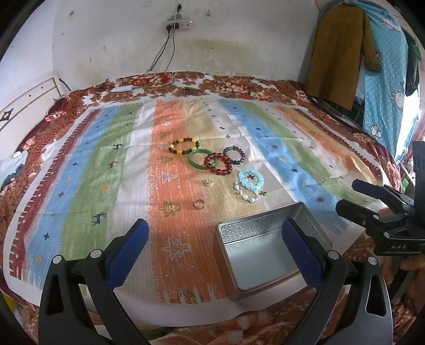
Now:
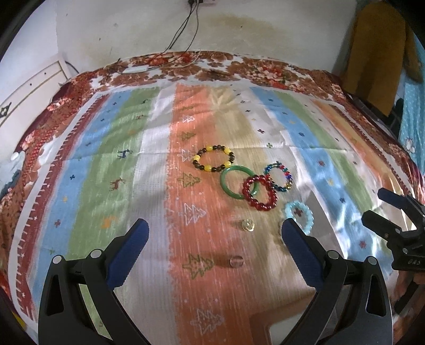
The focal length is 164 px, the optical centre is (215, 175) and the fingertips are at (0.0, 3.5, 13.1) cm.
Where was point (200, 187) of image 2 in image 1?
[173, 162]
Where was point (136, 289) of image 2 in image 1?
[122, 225]
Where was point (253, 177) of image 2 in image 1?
[212, 154]
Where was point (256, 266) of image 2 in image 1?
[216, 209]
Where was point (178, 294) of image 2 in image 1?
[154, 227]
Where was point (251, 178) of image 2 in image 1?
[211, 155]
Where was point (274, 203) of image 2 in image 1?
[229, 170]
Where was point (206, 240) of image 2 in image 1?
[176, 192]
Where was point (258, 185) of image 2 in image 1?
[216, 160]
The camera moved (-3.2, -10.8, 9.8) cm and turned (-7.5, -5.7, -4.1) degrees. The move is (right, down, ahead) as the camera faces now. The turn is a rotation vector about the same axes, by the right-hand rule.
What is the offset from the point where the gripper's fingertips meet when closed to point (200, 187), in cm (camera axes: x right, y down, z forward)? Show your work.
Match in image 1: (173, 162)
Lens distortion: small
Without the rotation = (173, 162) rotated by (7.5, 5.7, 4.1) degrees = (191, 138)
Disparity in y = 138 − 187 = -49 px
Pixels from centre = 138 − 175 = -37 px
Depth = (focal length × move down − pixels from centre × move ahead) ÷ disparity = (164 × (-10.8) − (-37) × 9.8) ÷ (-49) = (-1771.2 − (-362.6)) ÷ (-49) = -1408.6 ÷ (-49) = 28.7 cm
Right of the camera = (x − centre x) × depth ÷ focal length = (200 − 215) × 28.7 ÷ 164 = -2.6 cm
Down from the camera = (y − centre y) × depth ÷ focal length = (187 − 175) × 28.7 ÷ 164 = 2.1 cm
Offset = (right, down, depth) − fingertips = (-2.6, 2.1, 28.7) − (0.0, 3.5, 13.1) = (-2.6, -1.4, 15.6) cm
Between the fingers? no
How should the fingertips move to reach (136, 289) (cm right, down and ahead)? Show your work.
Match in image 1: (122, 225)
Lens distortion: too large to triangulate
Depth by eye ≈ 16.0 cm
Right of the camera ≈ -10.6 cm
Down from the camera ≈ 15.4 cm
Offset = (right, down, depth) − fingertips = (-10.6, 15.4, 16.0) − (0.0, 3.5, 13.1) = (-10.6, 11.9, 2.9) cm
Between the fingers? no
